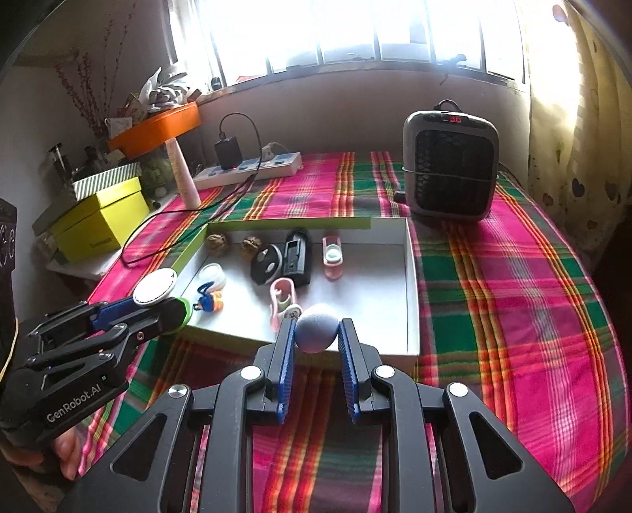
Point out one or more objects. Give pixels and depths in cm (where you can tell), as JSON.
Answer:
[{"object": "small grey-blue ball", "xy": [317, 328], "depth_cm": 10.9}, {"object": "grey heater", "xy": [450, 174], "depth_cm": 22.7}, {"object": "plaid tablecloth", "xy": [514, 276], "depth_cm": 19.2}, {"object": "pink clip", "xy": [281, 296], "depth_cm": 21.3}, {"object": "yellow box", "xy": [101, 219]}, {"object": "black holder", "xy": [297, 255], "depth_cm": 23.0}]

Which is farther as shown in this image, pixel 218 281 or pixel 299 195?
pixel 299 195

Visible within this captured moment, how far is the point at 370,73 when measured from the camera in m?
0.427

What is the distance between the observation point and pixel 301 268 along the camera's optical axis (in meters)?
0.221

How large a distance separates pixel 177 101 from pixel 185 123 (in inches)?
2.73

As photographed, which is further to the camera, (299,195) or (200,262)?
(299,195)

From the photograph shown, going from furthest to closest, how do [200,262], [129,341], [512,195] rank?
1. [512,195]
2. [200,262]
3. [129,341]

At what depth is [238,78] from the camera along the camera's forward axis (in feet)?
1.718

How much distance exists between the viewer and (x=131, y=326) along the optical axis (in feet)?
0.338

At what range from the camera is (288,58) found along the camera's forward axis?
17.88 inches

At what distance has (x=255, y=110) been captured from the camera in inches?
21.15

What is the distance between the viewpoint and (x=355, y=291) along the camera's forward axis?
0.216 metres

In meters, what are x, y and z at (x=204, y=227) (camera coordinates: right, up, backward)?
(-0.139, 0.046, -0.281)

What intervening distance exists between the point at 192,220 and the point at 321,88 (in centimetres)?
42.8

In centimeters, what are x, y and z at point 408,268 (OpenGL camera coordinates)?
(8.6, -0.3, -21.2)

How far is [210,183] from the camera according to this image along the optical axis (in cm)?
48.3

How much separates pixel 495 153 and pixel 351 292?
0.223 metres

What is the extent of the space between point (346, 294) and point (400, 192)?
0.194 m
